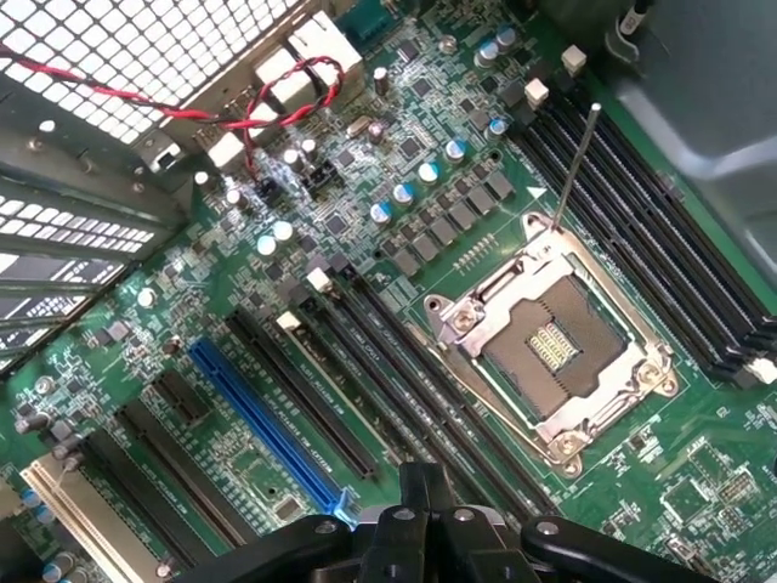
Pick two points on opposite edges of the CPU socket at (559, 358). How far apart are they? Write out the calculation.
Real span ≈ 8.2 cm
Endpoints: (490, 275), (612, 422)
Apparent span = sqrt((612 - 490)^2 + (422 - 275)^2) = 191 px
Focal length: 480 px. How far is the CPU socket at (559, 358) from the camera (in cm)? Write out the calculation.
Depth = focal length * real span / apparent span = 480 * 8.2 / 191 = 20.6 cm
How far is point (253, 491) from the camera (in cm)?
20.8
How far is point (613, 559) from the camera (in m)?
0.09
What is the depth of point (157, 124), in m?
0.17
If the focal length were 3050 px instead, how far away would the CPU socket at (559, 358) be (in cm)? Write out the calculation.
Depth = focal length * real span / apparent span = 3050 * 8.2 / 191 = 130.9 cm
